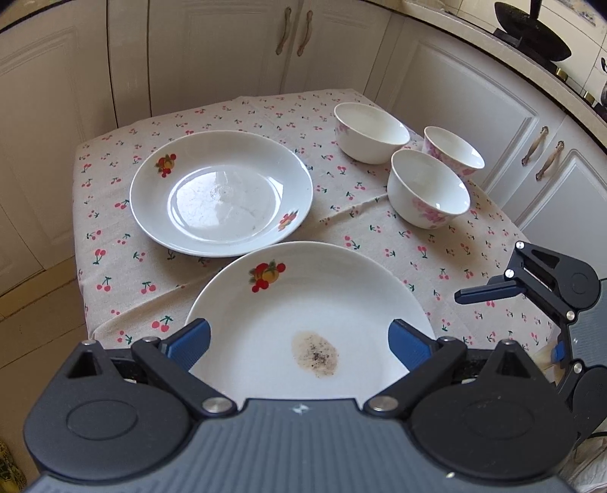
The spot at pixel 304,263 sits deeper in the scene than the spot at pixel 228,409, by 168 mm.
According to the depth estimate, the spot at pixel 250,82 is 654 mm from the camera.
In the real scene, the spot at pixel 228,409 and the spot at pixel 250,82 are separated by 788 mm, point to point.
